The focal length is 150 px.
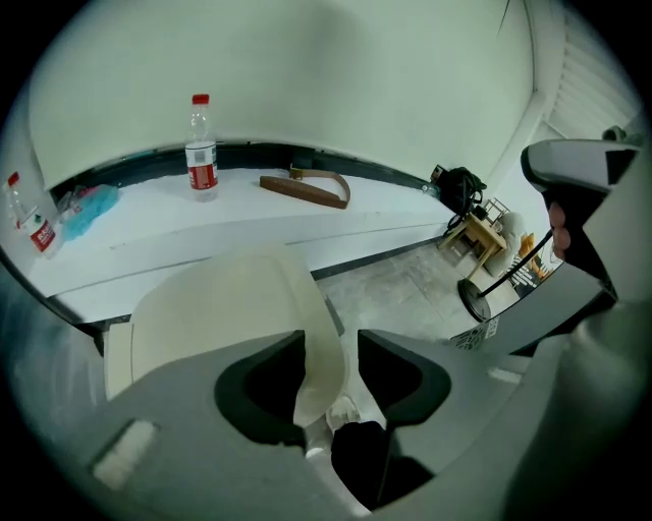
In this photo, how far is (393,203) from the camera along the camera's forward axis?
2.046ft

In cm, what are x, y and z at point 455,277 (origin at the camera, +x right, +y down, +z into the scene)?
(113.6, 16.2, 112.1)

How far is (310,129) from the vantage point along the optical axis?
0.38 meters

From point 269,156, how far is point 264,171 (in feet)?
0.20

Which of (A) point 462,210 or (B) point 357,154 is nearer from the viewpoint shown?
(B) point 357,154

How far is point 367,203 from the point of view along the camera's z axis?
0.53 meters

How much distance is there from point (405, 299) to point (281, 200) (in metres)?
0.81

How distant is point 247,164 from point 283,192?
0.707 feet

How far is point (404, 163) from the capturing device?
0.65 meters

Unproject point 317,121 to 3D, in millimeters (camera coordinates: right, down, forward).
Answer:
(-30, -412, 368)

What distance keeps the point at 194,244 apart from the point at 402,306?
2.994 ft

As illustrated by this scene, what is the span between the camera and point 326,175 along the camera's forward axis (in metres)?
0.57

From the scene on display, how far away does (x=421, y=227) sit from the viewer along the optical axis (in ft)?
2.80

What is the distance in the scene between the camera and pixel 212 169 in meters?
0.26

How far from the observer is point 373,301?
2.442 ft

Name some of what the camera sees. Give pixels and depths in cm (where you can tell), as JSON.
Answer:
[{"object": "blue cloth", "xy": [91, 203]}, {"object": "water bottle", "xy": [200, 147]}, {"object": "white ledge", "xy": [386, 210], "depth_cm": 54.4}, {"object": "brown strap", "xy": [307, 188], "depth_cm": 41.1}]

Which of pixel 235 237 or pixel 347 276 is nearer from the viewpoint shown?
pixel 235 237

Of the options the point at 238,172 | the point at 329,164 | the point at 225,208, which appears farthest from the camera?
the point at 329,164
